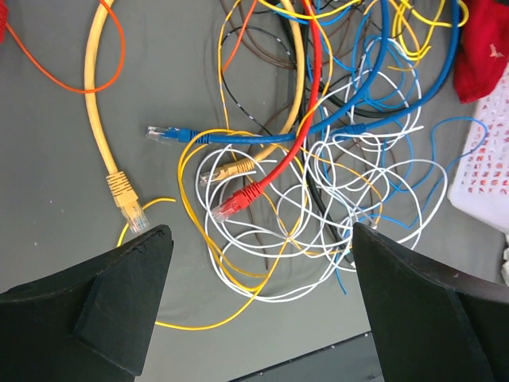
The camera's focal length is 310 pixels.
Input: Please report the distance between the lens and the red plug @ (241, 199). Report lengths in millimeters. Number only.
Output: 242
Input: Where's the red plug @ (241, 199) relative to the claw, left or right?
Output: left
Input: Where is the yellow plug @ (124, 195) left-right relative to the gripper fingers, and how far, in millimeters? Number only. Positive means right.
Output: -93
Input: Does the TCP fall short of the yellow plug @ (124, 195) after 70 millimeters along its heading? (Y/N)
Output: N
